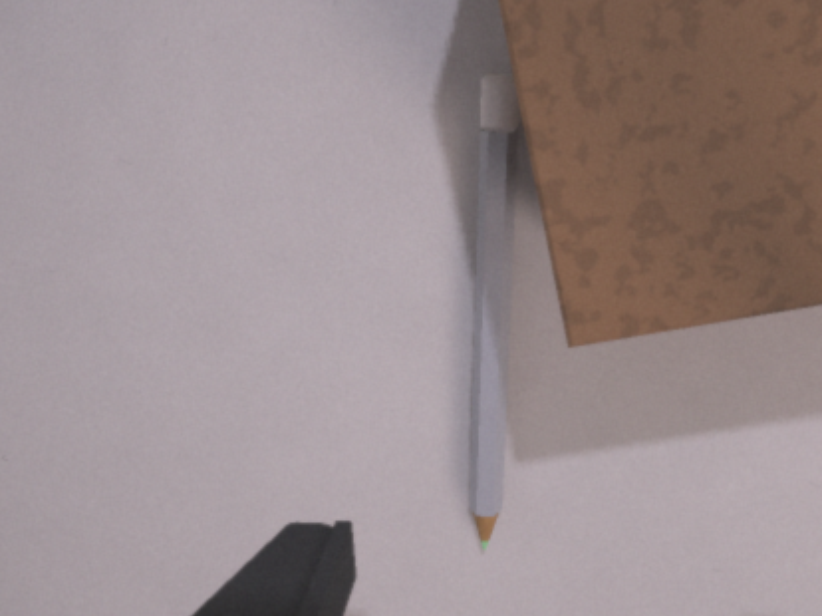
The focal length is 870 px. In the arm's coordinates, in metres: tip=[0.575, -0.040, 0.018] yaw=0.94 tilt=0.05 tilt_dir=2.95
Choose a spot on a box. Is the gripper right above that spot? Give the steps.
Box: pixel (797, 20)
Going straight down, the gripper lands at: (627, 352)
Error right in the image ≈ 0.016 m
Error up in the image ≈ 0.069 m
Image right, in the arm's axes = (cos(yaw), sin(yaw)) = (cos(0.94), sin(0.94)) = (0.590, 0.808)
Image up, in the arm's axes = (-sin(yaw), cos(yaw)) = (-0.808, 0.590)
Move = error right · image right + error up · image up = 0.016 · (0.590, 0.808) + 0.069 · (-0.808, 0.590) = (-0.046, 0.054) m
Target = tip + move = (0.575, -0.040) + (-0.046, 0.054) = (0.529, 0.014) m
Distance to move = √((-0.046)² + 0.054²) = 0.071 m
Lined up (within 0.02 m)? 0.071 ≥ 0.02, so no
